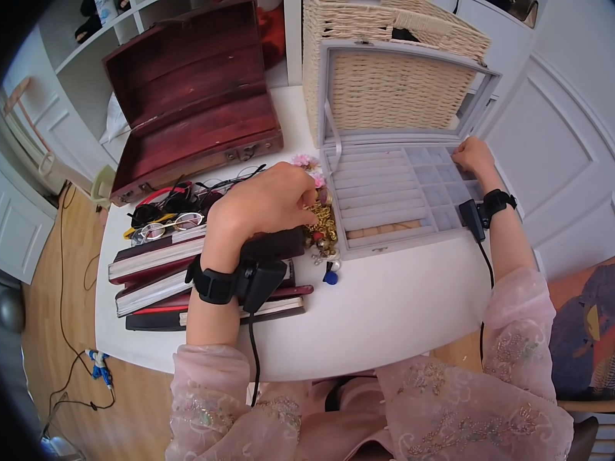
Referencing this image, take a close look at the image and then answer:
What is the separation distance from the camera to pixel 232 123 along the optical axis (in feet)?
1.536

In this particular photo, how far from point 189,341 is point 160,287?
0.312 feet

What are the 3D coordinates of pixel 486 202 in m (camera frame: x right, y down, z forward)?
(0.277, -0.046, 0.291)

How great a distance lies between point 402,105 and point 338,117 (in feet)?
0.387

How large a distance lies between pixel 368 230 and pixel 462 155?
0.730 feet

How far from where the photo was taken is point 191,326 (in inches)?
8.87

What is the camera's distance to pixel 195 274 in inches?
7.80

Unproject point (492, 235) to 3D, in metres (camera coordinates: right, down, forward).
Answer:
(0.273, 0.008, 0.272)

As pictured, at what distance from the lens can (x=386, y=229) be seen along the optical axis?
1.204 feet

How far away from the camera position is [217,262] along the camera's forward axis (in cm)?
19.2

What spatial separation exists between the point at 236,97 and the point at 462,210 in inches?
21.49

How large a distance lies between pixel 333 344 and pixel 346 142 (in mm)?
333

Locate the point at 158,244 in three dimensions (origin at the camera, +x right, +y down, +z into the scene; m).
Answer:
(-0.234, 0.021, 0.317)

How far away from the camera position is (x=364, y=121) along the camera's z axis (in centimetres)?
37.9

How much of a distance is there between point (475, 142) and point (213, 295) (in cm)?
45.7

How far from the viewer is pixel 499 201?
260 millimetres

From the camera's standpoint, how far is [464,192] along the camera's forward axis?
375mm

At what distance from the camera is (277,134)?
0.371 meters
